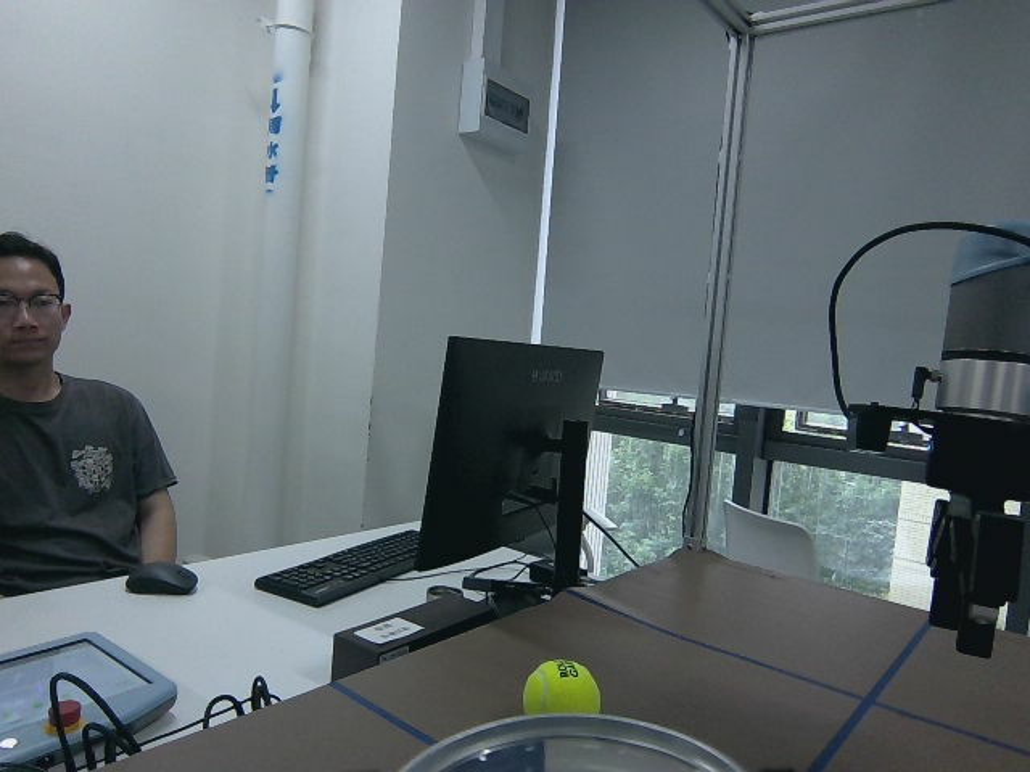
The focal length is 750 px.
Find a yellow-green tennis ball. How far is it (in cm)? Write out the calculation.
Location: (559, 687)
Endpoints: (525, 686), (596, 686)
Size in the image = 596 − 525 = 71 px
Real size ≈ 6.2 cm
Depth = focal length × real size ÷ size in the image = 750 × 6.2 ÷ 71 = 65.5 cm
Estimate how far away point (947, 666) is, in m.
0.894
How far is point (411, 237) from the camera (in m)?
2.456
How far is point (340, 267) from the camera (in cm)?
246.0
